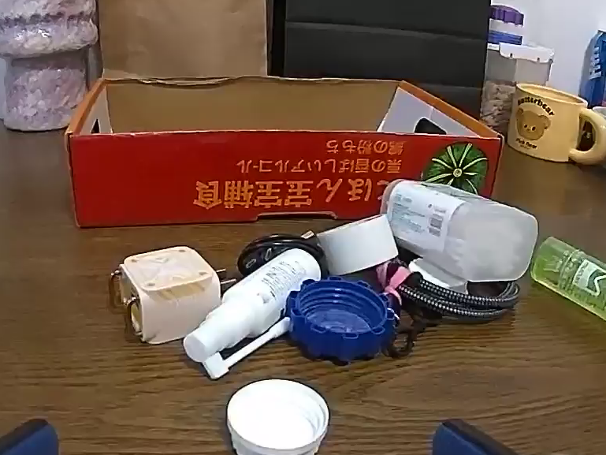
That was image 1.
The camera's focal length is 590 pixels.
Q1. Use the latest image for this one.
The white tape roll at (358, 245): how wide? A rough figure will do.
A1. 3 centimetres

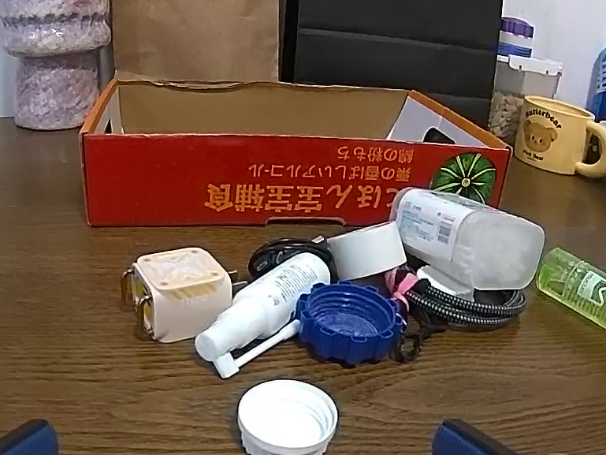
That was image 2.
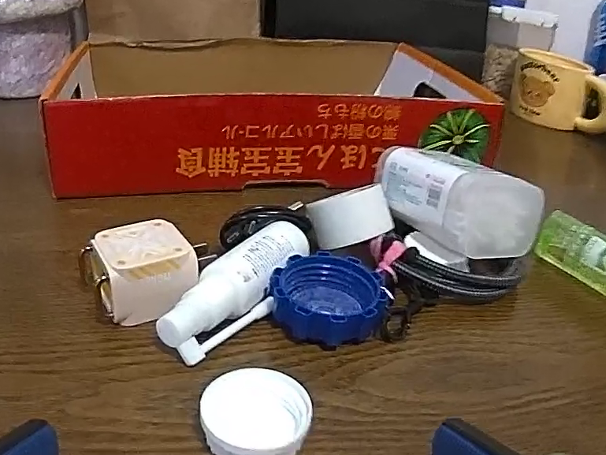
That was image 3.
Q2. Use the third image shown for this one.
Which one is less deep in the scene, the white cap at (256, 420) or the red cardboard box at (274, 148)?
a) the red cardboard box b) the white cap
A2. b)

